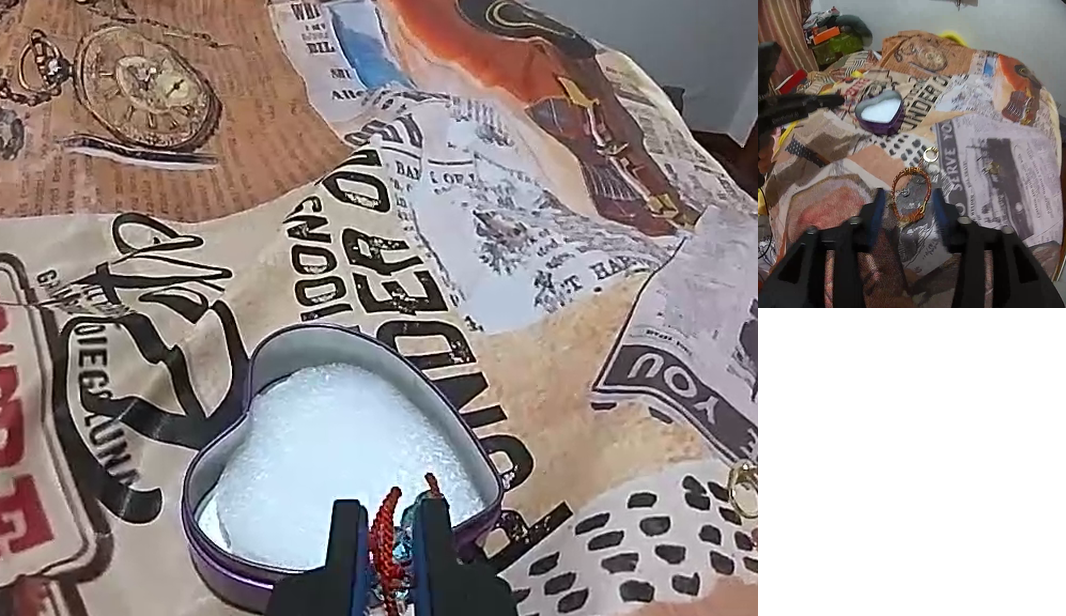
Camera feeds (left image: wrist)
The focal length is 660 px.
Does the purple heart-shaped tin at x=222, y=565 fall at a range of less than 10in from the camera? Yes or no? yes
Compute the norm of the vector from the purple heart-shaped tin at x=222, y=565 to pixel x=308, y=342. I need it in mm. ~91mm
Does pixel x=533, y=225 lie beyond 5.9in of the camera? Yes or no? yes
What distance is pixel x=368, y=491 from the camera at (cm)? ~20.7cm
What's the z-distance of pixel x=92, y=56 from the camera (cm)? ~44.6cm
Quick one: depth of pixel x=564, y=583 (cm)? ~18.3cm
